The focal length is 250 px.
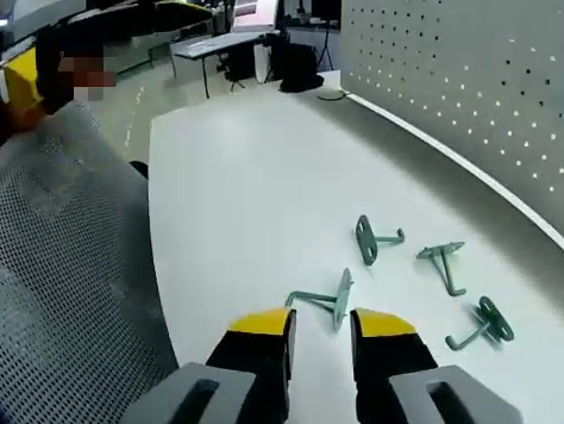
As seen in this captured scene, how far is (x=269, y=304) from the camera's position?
17.9 centimetres

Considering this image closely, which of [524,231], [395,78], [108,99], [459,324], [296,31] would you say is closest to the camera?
[459,324]

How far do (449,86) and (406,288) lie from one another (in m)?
0.252

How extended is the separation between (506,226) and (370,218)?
0.156 m

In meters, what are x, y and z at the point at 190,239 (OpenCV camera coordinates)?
(-0.088, 0.028, 0.231)

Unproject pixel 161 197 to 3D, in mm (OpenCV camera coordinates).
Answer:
(-149, -15, 284)

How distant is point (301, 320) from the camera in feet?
0.544

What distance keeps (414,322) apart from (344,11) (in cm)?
48.0

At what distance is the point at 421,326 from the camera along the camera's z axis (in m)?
0.146

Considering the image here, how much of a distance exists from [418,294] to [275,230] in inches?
5.29

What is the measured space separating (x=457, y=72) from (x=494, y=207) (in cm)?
16.9

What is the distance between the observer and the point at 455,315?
0.144 metres

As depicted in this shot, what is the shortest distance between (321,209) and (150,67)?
603.1 centimetres

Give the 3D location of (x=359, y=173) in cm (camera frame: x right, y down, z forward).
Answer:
(8.9, -4.4, 27.5)

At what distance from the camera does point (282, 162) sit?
11.98 inches

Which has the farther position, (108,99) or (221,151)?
(108,99)

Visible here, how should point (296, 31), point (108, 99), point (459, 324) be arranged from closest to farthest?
point (459, 324) < point (296, 31) < point (108, 99)

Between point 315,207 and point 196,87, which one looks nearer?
point 315,207

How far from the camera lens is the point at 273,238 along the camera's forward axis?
223 mm

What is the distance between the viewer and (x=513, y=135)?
0.578 ft

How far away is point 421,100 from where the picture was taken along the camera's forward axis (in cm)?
28.7

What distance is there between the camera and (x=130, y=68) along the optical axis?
411.8 centimetres
